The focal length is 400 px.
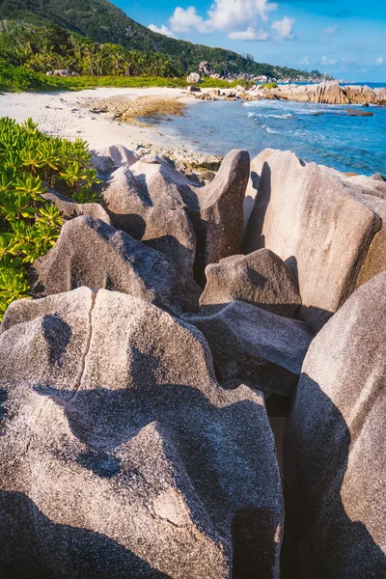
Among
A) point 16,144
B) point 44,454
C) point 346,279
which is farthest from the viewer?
point 16,144

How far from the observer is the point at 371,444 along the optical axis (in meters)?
2.28

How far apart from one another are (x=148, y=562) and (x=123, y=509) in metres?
0.26

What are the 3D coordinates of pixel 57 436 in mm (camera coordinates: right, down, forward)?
(-663, 720, 1968)

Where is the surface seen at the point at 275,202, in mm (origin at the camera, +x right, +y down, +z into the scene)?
(1117, -1183, 5449)

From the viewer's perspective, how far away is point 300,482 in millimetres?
2859

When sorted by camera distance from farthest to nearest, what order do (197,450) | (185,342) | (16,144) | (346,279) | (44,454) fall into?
1. (16,144)
2. (346,279)
3. (185,342)
4. (197,450)
5. (44,454)

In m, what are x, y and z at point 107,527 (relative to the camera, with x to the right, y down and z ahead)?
(-0.37, 1.03, 1.75)

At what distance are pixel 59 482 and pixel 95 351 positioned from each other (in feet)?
3.06

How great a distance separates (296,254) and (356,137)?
3470cm

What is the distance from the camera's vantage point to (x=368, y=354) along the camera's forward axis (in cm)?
257

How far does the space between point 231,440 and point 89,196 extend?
3989 millimetres

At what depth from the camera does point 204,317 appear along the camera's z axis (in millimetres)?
3760

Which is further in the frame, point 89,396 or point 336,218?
point 336,218

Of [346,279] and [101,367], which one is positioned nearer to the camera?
[101,367]

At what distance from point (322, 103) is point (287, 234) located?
2805 inches

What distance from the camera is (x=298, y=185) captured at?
16.1ft

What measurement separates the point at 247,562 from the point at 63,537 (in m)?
0.99

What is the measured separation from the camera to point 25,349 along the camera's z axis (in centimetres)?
265

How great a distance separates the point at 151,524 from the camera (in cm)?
170

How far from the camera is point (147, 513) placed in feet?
5.63

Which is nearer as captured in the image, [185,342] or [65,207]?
[185,342]

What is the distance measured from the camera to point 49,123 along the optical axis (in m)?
21.4
